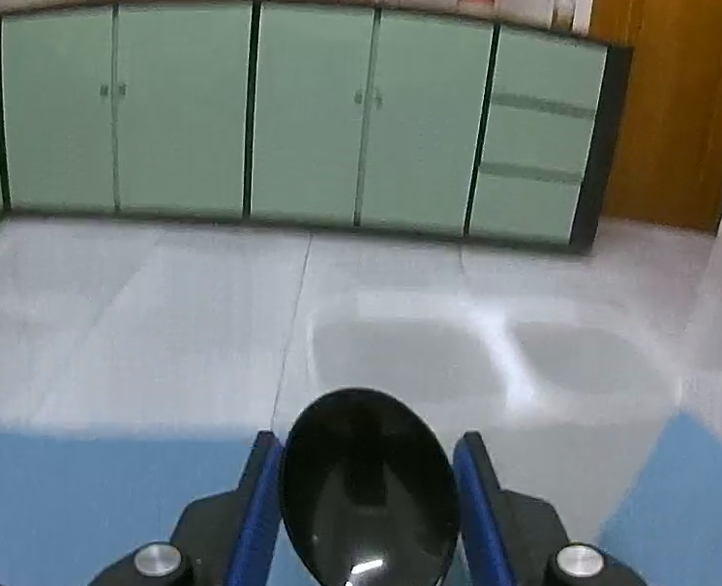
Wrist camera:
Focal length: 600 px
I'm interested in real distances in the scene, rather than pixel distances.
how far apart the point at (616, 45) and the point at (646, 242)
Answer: 0.95 m.
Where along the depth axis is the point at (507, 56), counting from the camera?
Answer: 1.71 m.
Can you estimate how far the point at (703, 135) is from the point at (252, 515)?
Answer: 2.87 m.
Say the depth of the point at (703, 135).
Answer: 2.35 m.
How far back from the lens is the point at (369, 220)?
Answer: 1.98 m.
